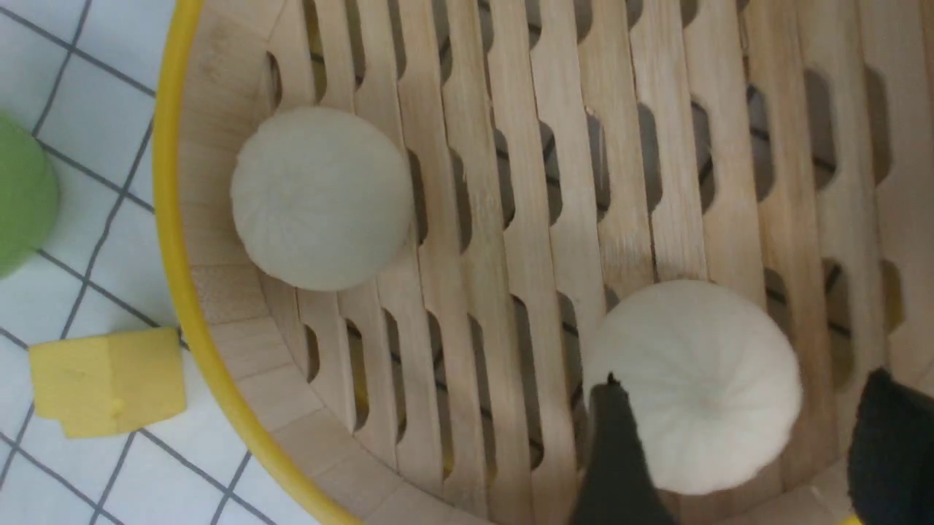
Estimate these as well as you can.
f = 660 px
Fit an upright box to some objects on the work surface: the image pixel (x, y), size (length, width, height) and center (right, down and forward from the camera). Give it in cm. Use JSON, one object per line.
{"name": "yellow block", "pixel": [122, 382], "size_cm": [3.8, 3.5, 3.8], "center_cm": [-13.2, 4.4, 25.4]}

